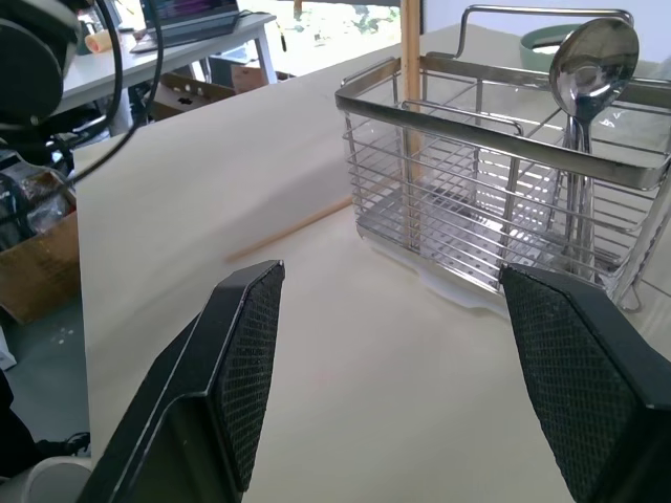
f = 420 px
What distance is the spot at pixel x=569, y=187 from the camera at, in inches?
about 8.6 in
Which is closest to the camera between the shiny metal spoon at pixel x=593, y=51 and the spot at pixel x=214, y=221?
the shiny metal spoon at pixel x=593, y=51
2 in — is the spot at pixel x=547, y=356 closer than that to the camera?
no
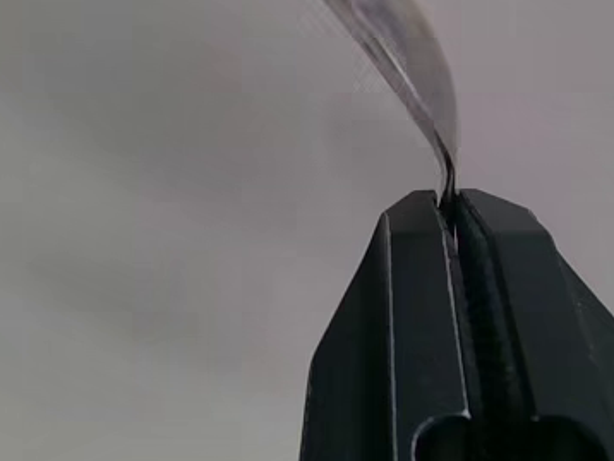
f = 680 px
What distance is the spot at pixel x=508, y=216 from the camera at, in inches?
about 3.1 in
4.3 in — is the spot at pixel x=559, y=307 closer than that to the camera?
yes
